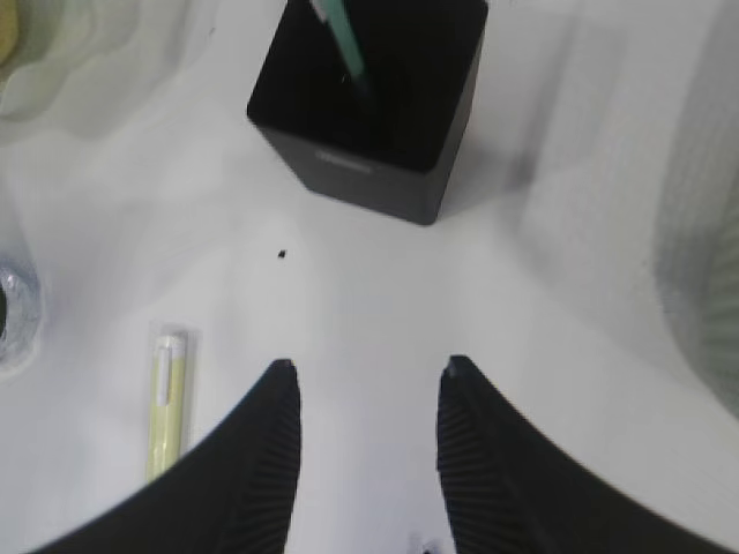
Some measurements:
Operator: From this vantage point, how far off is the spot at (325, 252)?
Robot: The depth is 303 millimetres.
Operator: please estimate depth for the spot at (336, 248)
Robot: The depth is 302 millimetres.
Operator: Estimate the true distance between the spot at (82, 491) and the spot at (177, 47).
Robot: It comes to 251 millimetres.
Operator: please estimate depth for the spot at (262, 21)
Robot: It's about 330 millimetres away.
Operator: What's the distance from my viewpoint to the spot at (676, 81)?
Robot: I'd estimate 295 millimetres.
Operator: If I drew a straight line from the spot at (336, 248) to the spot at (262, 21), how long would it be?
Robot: Close to 142 millimetres.
